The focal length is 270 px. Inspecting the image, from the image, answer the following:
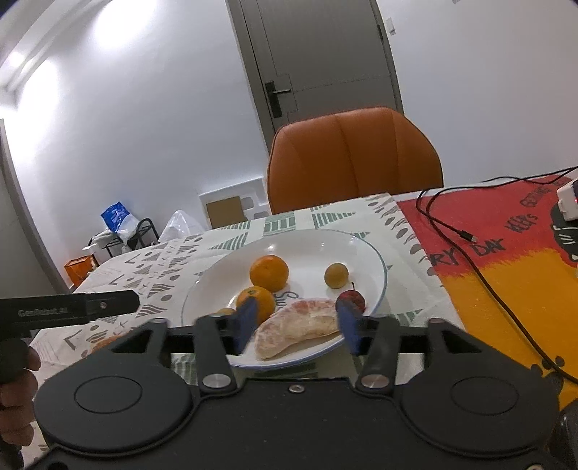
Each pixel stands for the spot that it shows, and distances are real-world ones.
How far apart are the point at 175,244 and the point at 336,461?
54.7 centimetres

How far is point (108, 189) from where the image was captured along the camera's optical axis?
1.701 m

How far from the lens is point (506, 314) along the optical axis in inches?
7.34

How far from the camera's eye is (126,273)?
1.489 ft

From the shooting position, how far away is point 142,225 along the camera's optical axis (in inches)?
70.58

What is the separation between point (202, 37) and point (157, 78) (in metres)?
0.399

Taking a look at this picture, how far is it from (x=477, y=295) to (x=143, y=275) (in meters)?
0.499

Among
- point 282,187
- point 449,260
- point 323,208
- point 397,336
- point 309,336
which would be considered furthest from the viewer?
point 282,187

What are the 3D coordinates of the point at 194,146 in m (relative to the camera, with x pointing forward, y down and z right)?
(1.588, -0.599, -0.664)

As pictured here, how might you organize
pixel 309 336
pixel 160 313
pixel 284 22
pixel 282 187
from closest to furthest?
pixel 309 336 < pixel 160 313 < pixel 282 187 < pixel 284 22

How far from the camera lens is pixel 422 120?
1.251m

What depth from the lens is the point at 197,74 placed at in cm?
137.3

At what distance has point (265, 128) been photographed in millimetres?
1540

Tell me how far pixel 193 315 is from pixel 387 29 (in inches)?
68.18

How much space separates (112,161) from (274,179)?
1685mm

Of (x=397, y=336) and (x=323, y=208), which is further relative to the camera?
(x=323, y=208)

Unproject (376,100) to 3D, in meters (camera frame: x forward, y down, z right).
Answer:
(1.437, -0.841, 0.485)

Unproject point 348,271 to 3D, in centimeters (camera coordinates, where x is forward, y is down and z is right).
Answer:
(27.4, 3.3, 5.2)

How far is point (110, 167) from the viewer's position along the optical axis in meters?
1.626

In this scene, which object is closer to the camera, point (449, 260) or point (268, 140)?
point (449, 260)

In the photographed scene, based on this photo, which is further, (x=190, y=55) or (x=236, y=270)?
(x=190, y=55)

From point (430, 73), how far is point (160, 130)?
1.628m

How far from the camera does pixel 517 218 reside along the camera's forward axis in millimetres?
309
